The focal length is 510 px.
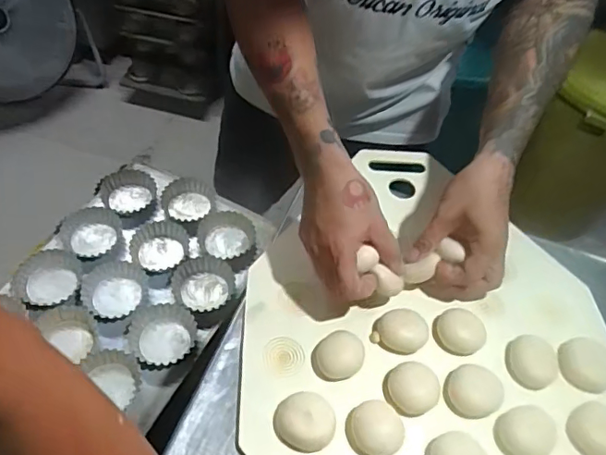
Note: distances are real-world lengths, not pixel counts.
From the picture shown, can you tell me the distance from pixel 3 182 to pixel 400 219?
158.9cm

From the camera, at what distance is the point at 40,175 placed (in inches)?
67.77

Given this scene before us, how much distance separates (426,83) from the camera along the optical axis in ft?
2.48

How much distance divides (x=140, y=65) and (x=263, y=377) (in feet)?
4.95

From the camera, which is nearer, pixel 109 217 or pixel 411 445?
pixel 411 445

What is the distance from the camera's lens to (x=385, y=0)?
0.58m

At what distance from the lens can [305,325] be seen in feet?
1.81

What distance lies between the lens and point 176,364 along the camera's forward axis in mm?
718

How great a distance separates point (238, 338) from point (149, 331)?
0.909ft

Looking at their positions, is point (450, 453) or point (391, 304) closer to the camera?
point (450, 453)

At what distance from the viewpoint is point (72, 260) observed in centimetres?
80.3

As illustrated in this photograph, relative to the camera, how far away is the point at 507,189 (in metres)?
0.56

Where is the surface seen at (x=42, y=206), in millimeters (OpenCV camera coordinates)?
(-939, -75, 1788)

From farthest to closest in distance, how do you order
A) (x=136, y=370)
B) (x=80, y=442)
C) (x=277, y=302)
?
(x=136, y=370) > (x=277, y=302) > (x=80, y=442)

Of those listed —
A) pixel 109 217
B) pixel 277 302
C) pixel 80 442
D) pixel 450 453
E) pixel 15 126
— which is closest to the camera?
pixel 80 442

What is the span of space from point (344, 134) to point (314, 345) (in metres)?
0.39

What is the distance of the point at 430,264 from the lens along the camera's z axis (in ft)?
1.88

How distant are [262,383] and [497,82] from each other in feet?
1.40

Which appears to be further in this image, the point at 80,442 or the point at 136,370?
the point at 136,370

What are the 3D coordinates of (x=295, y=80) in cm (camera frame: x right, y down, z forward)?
(-0.8, -14.8, 52.0)

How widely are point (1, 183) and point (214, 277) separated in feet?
4.26

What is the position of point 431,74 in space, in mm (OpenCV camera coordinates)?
(185, -220, 755)

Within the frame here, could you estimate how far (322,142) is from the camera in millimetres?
510
